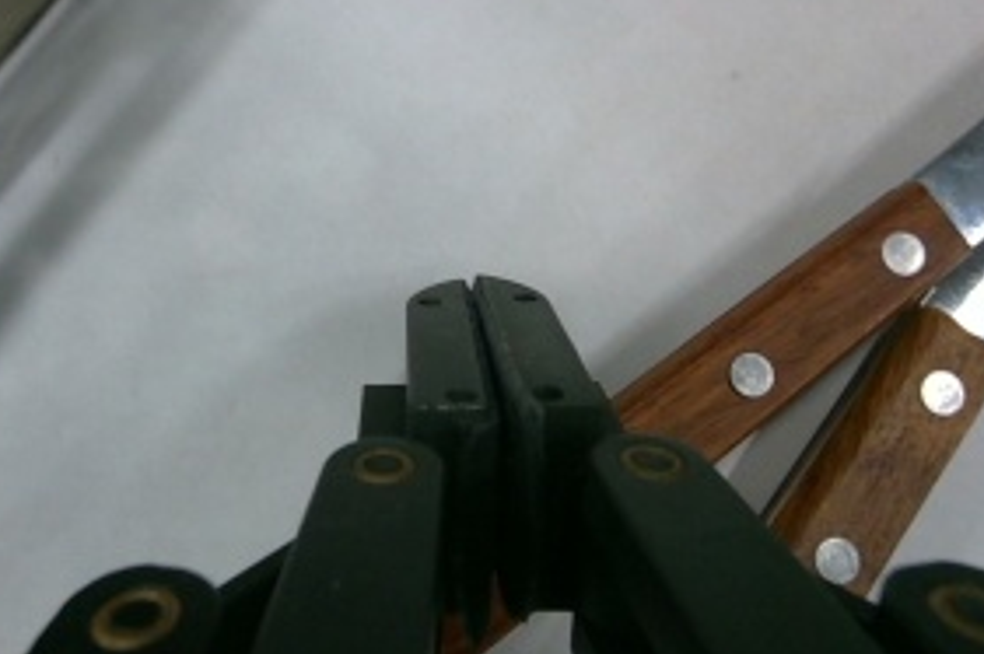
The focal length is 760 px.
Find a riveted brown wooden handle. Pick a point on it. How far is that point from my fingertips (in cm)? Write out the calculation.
Where the fingertips would meet: at (474, 341), depth ≈ 11.4 cm
Riveted brown wooden handle: at (870, 466), depth ≈ 9.5 cm
Forward = object depth - fingertip depth = 9.5 - 11.4 = -1.9 cm
Right of the fingertips ≈ 4.8 cm
Down from the fingertips ≈ 1.5 cm
Total distance = sqrt(forward^2 + right^2 + down^2) = sqrt((-1.9)^2 + 4.8^2 + 1.5^2) = 5.4 cm
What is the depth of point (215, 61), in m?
0.117
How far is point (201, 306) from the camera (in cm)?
11.1
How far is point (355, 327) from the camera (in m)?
0.112
